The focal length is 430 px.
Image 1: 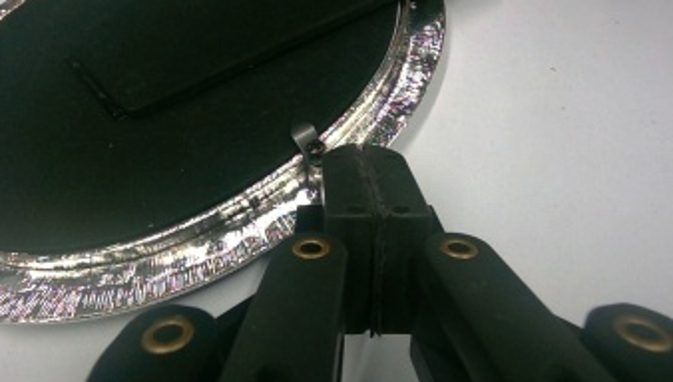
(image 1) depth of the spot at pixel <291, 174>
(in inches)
~3.9 inches

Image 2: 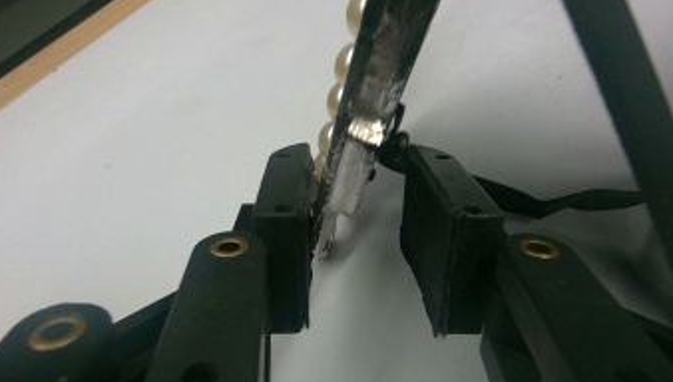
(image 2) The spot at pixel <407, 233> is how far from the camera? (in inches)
~4.5 inches

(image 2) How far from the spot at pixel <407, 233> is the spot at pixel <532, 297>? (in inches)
~2.0 inches

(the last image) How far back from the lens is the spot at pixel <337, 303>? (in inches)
~5.8 inches

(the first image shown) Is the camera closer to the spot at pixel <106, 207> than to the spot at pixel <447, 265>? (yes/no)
no

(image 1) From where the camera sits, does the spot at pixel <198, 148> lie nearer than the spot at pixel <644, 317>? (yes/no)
no

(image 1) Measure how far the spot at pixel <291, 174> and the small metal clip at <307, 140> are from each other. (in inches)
~0.4 inches

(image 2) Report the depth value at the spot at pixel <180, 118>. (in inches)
~9.3 inches

